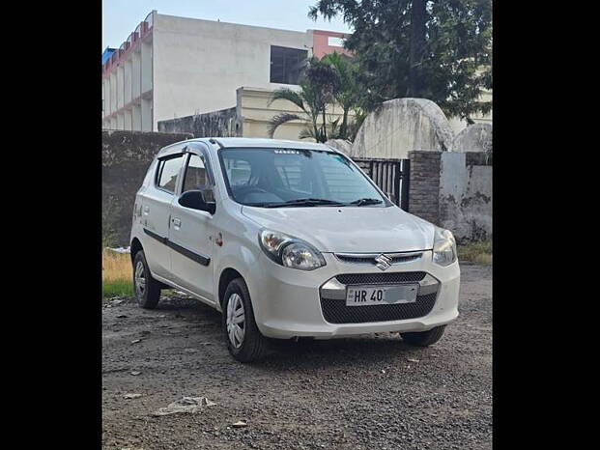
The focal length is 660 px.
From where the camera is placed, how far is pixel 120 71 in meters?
30.8

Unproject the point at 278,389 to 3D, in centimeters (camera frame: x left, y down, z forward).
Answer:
(13, 104, 421)

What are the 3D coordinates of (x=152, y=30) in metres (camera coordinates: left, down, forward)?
(5.49, -7.23, 24.62)

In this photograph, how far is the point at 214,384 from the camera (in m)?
4.33

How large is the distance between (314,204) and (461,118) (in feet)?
50.9

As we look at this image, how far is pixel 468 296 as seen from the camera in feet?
25.9

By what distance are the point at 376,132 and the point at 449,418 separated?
33.9 ft

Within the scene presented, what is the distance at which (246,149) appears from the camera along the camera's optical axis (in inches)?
220

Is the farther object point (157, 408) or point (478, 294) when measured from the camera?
point (478, 294)

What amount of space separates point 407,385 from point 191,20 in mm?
22681

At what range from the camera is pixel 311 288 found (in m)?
4.30

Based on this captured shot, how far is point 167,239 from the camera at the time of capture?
593cm

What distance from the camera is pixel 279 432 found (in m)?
3.52

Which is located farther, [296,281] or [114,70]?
[114,70]

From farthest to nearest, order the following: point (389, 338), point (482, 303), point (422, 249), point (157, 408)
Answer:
point (482, 303), point (389, 338), point (422, 249), point (157, 408)

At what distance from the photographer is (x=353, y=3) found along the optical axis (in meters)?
20.9

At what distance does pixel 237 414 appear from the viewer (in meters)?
3.78

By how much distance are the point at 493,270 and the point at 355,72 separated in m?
19.3

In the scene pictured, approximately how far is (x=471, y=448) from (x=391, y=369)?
53.8 inches

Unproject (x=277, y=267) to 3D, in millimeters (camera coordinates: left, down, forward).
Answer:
(145, 275, 4340)

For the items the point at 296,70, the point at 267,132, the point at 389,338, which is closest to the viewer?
the point at 389,338

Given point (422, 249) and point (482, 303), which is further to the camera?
point (482, 303)

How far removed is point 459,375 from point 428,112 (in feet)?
28.2
